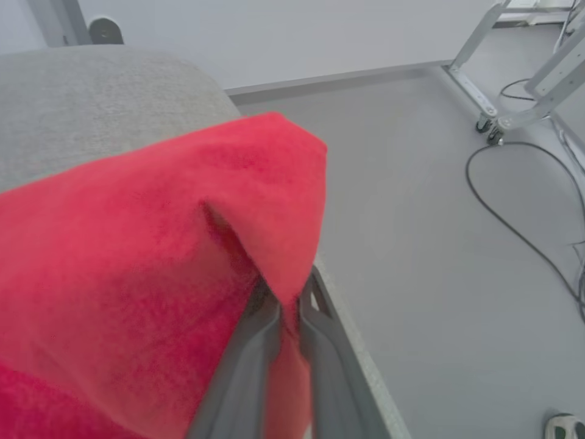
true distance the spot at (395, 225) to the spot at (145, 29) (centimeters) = 55.0
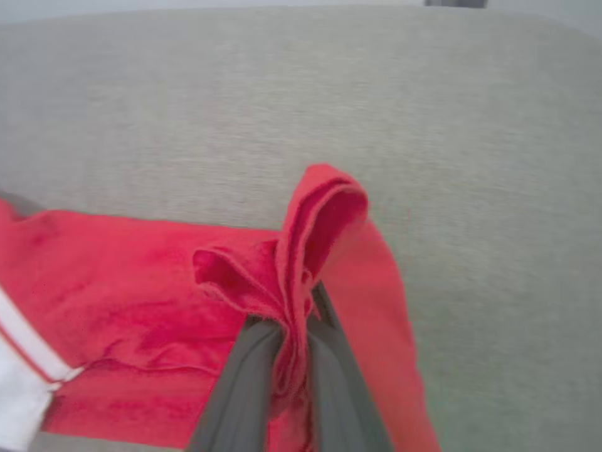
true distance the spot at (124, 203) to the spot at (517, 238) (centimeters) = 26.4
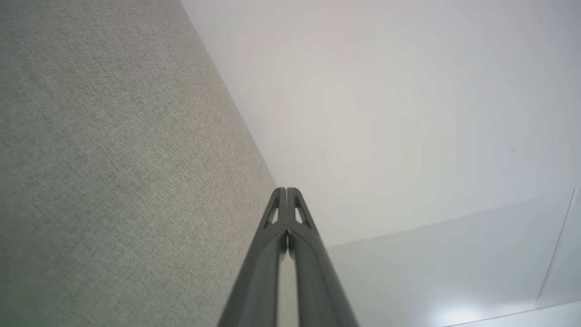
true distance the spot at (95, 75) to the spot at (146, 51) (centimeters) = 8.1
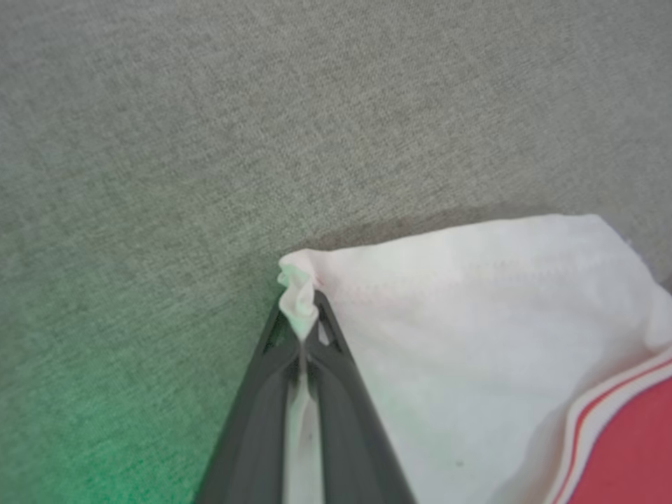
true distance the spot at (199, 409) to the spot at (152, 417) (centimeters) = 1.4
